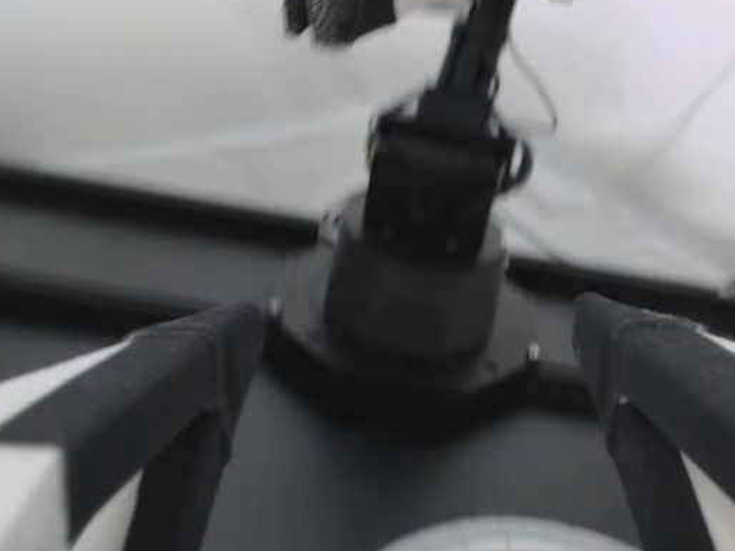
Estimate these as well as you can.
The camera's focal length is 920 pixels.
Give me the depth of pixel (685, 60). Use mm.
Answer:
Roughly 823 mm.
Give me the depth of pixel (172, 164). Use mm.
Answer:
Roughly 910 mm.
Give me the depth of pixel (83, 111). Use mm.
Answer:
Roughly 887 mm.
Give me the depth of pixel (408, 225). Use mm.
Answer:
Roughly 608 mm.
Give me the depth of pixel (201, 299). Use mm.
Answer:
Roughly 701 mm.
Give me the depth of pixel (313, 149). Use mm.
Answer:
Roughly 959 mm.
